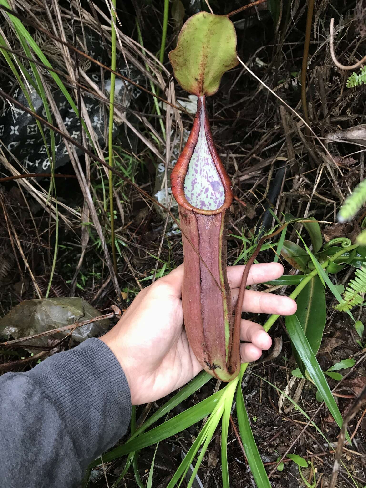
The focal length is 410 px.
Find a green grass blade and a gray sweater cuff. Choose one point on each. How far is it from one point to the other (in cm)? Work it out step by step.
Green grass blade: at (166, 429), depth ≈ 37.1 cm
Gray sweater cuff: at (87, 394), depth ≈ 35.7 cm
Gap across the image ≈ 7.6 cm
Depth gap = 37.1 - 35.7 = 1.4 cm
Straight-line distance = √(gap across the image² + depth gap²) = √(7.6² + 1.4²) = 7.7 cm
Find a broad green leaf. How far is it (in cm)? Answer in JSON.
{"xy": [312, 365], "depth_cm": 36.5}
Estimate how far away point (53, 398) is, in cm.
34.1
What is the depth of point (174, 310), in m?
0.39
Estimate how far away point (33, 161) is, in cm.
53.8
